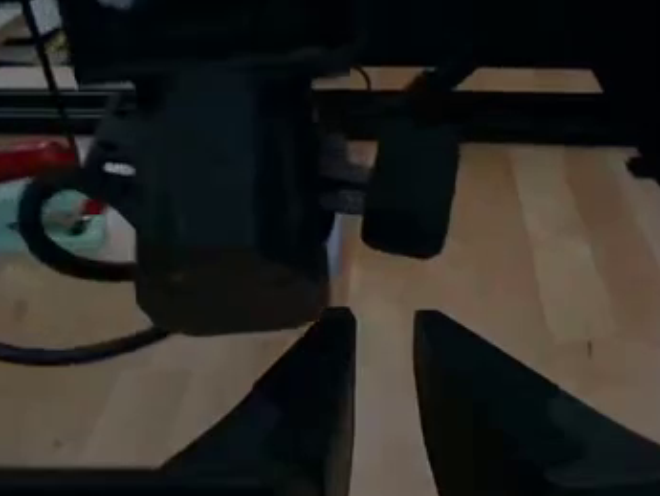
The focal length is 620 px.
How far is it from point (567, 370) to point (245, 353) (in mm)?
194

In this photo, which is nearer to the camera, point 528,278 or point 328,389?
point 328,389

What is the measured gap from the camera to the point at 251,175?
0.540 feet

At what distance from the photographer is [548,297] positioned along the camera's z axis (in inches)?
16.46

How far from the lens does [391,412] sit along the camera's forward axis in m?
0.348

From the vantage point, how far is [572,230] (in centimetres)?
47.5

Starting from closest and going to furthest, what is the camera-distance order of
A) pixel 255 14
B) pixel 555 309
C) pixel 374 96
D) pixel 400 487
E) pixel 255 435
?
pixel 255 435 < pixel 255 14 < pixel 400 487 < pixel 555 309 < pixel 374 96

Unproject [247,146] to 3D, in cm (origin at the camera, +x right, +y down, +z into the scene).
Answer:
(-2.2, -2.8, 16.8)

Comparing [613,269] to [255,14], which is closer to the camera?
[255,14]

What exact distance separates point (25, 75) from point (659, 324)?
72.2 centimetres

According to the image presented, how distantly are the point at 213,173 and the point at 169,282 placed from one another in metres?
0.032

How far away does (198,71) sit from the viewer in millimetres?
167

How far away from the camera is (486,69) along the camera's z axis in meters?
0.689

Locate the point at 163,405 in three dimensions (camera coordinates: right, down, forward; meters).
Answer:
(-0.096, 0.090, 0.358)

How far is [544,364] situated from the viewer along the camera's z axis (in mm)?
373

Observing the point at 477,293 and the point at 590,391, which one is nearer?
the point at 590,391

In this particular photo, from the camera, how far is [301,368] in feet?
0.262

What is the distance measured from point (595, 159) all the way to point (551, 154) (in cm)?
3.8

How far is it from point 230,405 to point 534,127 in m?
0.390

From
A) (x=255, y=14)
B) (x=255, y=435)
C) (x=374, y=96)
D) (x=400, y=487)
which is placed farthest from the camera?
(x=374, y=96)

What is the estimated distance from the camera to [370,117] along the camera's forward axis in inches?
23.55

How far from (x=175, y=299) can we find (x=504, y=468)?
121 millimetres

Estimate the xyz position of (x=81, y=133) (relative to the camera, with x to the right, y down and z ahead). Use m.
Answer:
(-0.260, -0.120, 0.640)
